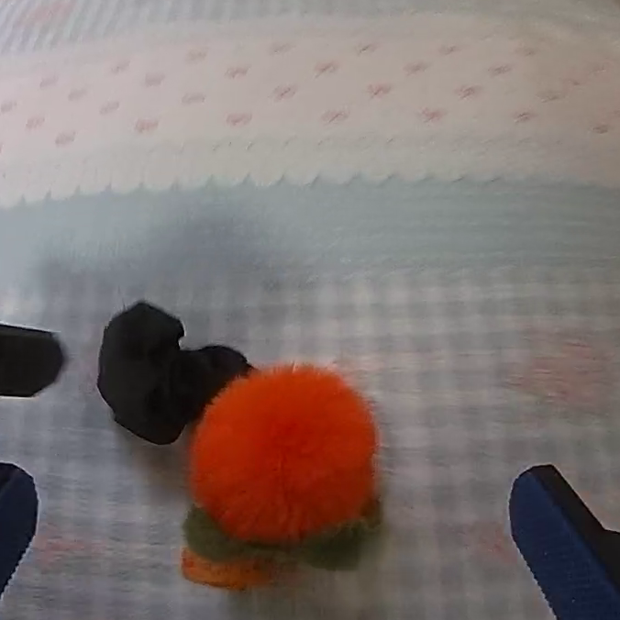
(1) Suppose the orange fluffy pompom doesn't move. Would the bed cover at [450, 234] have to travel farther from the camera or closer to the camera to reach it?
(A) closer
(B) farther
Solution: A
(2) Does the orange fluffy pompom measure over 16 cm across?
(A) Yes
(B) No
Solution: B
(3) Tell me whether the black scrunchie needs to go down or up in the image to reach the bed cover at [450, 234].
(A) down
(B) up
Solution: B
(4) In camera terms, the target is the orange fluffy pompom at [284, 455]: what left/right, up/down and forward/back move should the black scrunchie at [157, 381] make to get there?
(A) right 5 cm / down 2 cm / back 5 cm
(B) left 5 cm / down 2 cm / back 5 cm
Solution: A
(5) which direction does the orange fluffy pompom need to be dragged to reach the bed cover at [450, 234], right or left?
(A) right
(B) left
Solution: A
